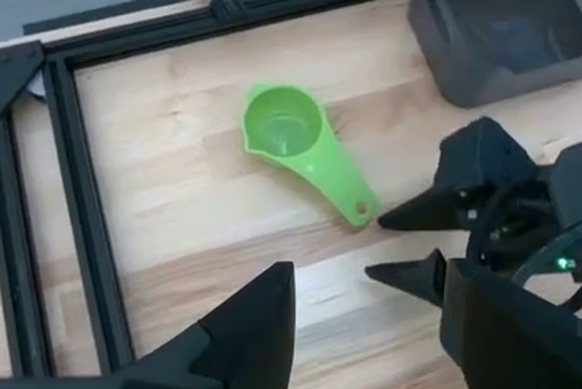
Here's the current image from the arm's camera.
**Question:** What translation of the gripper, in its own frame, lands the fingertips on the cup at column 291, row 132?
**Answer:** It's 0.038 m to the left, 0.030 m down and 0.290 m forward in the gripper's frame.

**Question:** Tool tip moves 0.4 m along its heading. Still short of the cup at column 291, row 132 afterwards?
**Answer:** no

